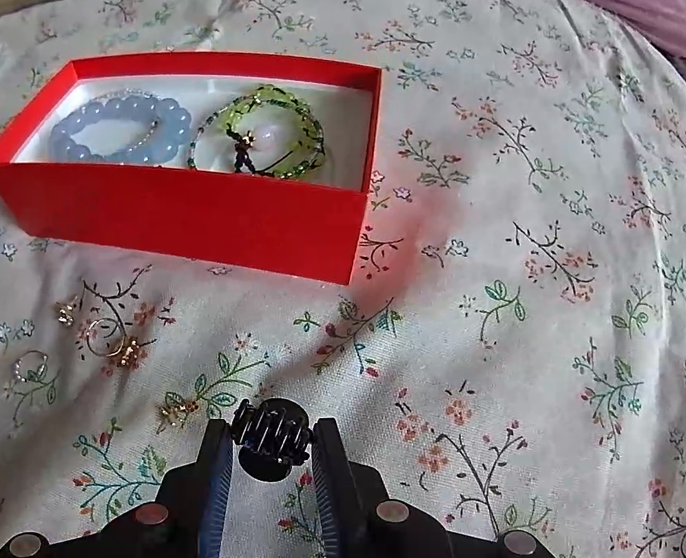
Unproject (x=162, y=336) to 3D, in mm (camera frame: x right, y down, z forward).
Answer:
(-80, 25, 176)

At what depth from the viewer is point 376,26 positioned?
1.080 feet

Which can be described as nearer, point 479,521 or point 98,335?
point 479,521

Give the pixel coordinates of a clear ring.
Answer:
[32,368]

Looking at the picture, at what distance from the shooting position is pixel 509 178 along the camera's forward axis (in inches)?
9.83

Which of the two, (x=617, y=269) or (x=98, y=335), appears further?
(x=617, y=269)

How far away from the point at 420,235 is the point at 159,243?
0.132 metres

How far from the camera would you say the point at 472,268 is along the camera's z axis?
20.8 cm

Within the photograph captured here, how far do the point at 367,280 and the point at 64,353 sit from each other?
0.152 metres

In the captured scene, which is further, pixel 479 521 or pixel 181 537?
pixel 479 521

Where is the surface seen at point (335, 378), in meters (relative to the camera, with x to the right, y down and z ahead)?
(-0.003, 0.041, 0.172)

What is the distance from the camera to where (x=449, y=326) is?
0.189m

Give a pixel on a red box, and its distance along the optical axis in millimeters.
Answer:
(184, 211), 172 millimeters

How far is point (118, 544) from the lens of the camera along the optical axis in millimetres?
57

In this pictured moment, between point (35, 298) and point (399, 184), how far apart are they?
213 millimetres

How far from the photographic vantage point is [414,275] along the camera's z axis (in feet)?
0.661

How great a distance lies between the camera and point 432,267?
20.5 cm

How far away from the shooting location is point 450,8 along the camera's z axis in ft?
1.118

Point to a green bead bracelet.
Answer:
[262,134]

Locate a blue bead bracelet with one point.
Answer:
[122, 129]

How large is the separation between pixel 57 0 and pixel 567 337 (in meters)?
0.630
